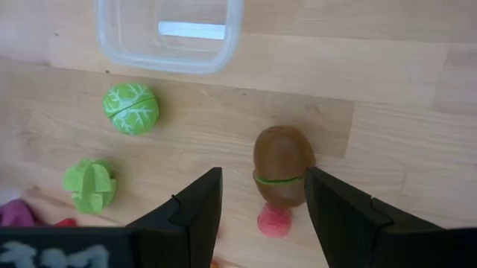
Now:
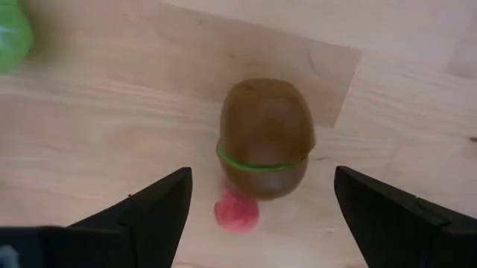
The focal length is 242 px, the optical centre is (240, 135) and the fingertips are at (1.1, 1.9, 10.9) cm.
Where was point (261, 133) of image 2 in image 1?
[275, 159]
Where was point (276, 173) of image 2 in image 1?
[286, 185]
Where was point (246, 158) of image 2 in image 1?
[267, 176]
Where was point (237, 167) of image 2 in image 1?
[262, 183]
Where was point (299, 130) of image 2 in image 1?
[299, 156]
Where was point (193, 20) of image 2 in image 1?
[240, 93]
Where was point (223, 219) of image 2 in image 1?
[262, 225]
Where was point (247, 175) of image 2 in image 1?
[269, 187]
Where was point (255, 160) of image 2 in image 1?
[272, 177]
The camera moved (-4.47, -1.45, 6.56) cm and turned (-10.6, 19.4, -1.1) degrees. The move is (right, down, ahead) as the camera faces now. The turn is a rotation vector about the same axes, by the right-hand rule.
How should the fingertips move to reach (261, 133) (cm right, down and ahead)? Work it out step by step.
In image 1: (275, 159)
Lens distortion: small
Corrected for the turn = (275, 159) rotated by (10.6, -19.4, 1.1) degrees = (192, 114)
Disparity in x = 192 - 261 = -69 px
Pixels from centre = 192 - 240 = -48 px
Depth = (focal length * move right - pixels from centre * move ahead) / disparity = (242 * (-4.47) - (-48) * 6.56) / (-69) = (-1081.74 - (-314.88)) / (-69) = -766.86 / (-69) = 11.1 cm
Right of the camera = (x - centre x) * depth / focal length = (261 - 240) * 11.1 / 242 = 1.0 cm
Down from the camera = (y - centre y) * depth / focal length = (133 - 135) * 11.1 / 242 = -0.1 cm
From the fingertips = (right, down, depth) - fingertips = (1.0, -0.1, 11.1) - (1.1, 1.9, 10.9) = (-0.1, -2.0, 0.2) cm
If I closed now, would that point be between the fingertips? maybe
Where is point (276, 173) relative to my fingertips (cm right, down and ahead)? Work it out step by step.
In image 1: (286, 185)
Lens distortion: small
Corrected for the turn = (286, 185) rotated by (10.6, -19.4, 1.1) degrees = (202, 139)
Disparity in x = 202 - 276 = -74 px
Pixels from centre = 202 - 240 = -38 px
Depth = (focal length * move right - pixels from centre * move ahead) / disparity = (242 * (-4.47) - (-38) * 6.56) / (-74) = (-1081.74 - (-249.28)) / (-74) = -832.46 / (-74) = 11.2 cm
Right of the camera = (x - centre x) * depth / focal length = (276 - 240) * 11.2 / 242 = 1.7 cm
Down from the camera = (y - centre y) * depth / focal length = (173 - 135) * 11.2 / 242 = 1.8 cm
From the fingertips = (right, down, depth) - fingertips = (1.7, 1.8, 11.2) - (1.1, 1.9, 10.9) = (0.6, -0.1, 0.3) cm
If I closed now, would that point be between the fingertips? yes
